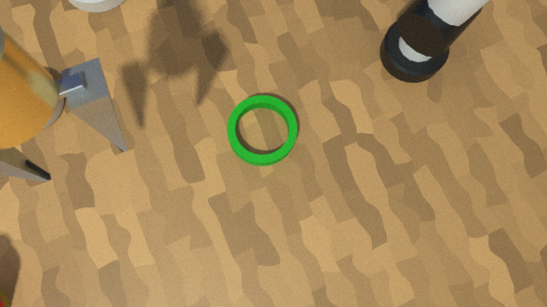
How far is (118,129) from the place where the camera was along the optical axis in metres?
0.39

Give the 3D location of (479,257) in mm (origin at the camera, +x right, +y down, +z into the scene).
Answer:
(279, 141, 656)

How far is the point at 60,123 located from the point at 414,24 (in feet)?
1.66

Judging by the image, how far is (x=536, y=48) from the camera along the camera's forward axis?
28.76 inches

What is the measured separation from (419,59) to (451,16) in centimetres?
12.1

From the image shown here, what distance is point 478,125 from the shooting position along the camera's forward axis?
699 mm

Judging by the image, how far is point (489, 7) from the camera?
2.441 ft

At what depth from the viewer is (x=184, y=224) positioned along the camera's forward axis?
65.1 cm

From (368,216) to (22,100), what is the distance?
48.4cm

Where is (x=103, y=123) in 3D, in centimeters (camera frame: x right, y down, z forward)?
(-13.6, -2.4, 37.2)

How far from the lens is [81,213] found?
2.128 ft

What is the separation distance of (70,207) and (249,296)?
0.905ft

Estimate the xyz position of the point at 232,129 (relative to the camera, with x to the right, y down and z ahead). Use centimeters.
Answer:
(-5.8, -3.4, 65.9)

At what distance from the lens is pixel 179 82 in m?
0.70

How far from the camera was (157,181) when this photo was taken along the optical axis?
0.66 metres

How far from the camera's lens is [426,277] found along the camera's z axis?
25.47 inches
